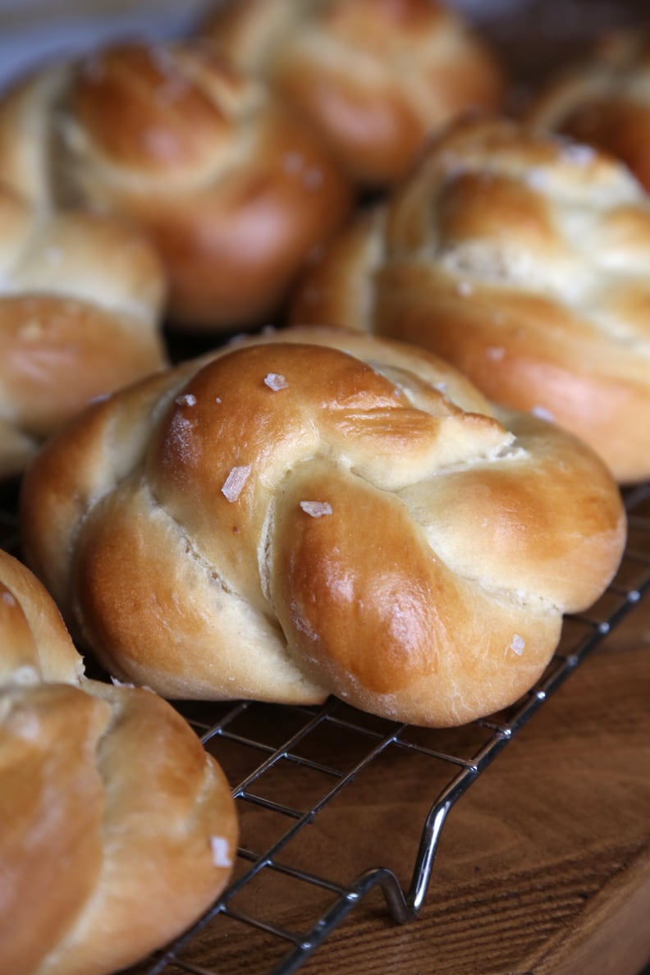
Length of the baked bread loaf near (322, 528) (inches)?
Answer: 4.0 inches.
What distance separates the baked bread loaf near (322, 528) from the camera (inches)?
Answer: 11.6 inches.
